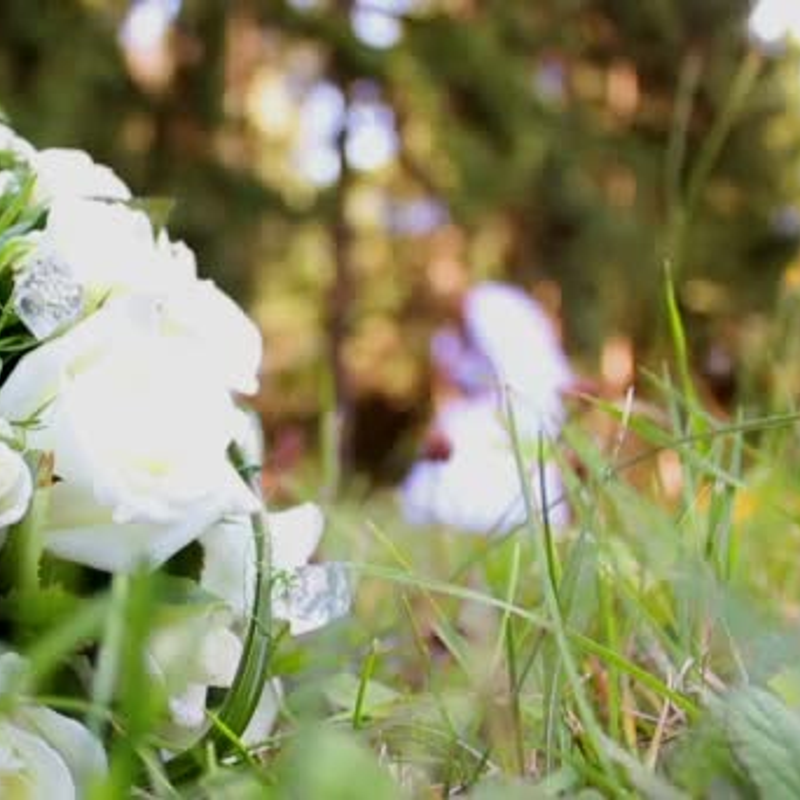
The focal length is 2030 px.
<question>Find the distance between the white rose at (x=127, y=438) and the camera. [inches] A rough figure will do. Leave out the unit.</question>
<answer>19</answer>
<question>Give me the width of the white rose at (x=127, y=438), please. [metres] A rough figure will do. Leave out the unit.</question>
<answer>0.06</answer>
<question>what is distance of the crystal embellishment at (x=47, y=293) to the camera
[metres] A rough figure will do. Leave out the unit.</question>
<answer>0.50</answer>
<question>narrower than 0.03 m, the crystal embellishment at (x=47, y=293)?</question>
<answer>Yes</answer>
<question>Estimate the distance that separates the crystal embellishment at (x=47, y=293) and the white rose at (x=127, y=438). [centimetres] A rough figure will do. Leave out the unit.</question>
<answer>4</answer>
